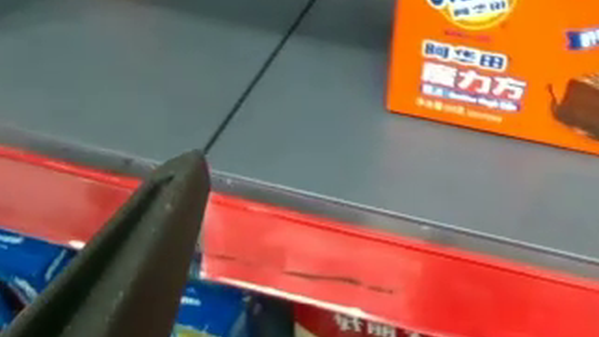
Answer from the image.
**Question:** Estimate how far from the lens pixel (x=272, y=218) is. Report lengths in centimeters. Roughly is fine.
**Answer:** ~27cm

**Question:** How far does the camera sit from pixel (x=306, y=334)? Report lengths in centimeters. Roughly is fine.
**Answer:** ~66cm

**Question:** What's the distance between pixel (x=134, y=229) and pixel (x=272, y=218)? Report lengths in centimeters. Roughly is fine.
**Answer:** ~16cm

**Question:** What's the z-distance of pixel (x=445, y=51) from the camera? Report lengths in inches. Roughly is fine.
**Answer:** ~11in

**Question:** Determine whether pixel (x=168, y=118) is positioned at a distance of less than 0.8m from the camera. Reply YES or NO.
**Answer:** YES

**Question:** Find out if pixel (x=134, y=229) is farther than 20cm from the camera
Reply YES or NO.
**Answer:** NO

